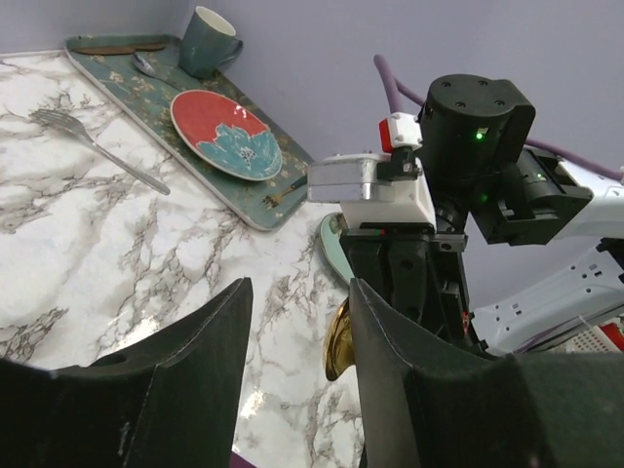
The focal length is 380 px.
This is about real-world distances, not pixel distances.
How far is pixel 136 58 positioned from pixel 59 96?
7.50 inches

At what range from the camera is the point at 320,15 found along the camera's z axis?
0.722 metres

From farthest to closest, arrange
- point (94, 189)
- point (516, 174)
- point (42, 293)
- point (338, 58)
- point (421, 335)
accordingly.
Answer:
point (338, 58) > point (94, 189) > point (42, 293) > point (516, 174) > point (421, 335)

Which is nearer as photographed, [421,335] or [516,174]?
[421,335]

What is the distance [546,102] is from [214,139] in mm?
585

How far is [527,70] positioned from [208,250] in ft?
2.006

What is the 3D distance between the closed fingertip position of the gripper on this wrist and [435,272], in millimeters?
124

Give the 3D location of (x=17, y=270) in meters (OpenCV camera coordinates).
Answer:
(-0.292, 0.031, 0.370)

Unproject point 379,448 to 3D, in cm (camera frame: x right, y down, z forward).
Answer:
(1.4, 4.5, 8.2)

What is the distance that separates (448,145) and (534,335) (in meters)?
0.378

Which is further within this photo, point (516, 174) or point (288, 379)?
point (288, 379)

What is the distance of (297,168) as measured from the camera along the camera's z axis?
0.807 metres

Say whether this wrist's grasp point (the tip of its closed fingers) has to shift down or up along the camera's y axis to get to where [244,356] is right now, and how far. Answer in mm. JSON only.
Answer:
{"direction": "down", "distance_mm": 21}

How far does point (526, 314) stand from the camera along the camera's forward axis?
50.9cm

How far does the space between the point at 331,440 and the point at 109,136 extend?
0.514 metres

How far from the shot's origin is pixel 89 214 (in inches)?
17.88

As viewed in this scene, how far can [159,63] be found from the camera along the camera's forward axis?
727 millimetres

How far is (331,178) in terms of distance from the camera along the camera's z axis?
0.212 metres

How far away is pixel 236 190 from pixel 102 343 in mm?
331

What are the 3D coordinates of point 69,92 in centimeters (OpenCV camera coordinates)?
(-35.7, -21.4, 55.1)

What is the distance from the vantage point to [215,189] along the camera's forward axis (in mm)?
609

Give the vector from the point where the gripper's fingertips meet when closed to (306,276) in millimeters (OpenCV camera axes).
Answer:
(-7, 43, 480)

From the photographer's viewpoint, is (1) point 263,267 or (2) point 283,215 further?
(2) point 283,215

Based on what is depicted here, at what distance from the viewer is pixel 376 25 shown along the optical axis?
69.9 centimetres

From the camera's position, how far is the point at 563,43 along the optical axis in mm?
616

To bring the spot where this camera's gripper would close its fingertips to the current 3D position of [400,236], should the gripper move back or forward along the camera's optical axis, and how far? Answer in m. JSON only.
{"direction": "forward", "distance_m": 0.087}

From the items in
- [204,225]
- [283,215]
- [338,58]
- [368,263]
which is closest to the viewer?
[368,263]
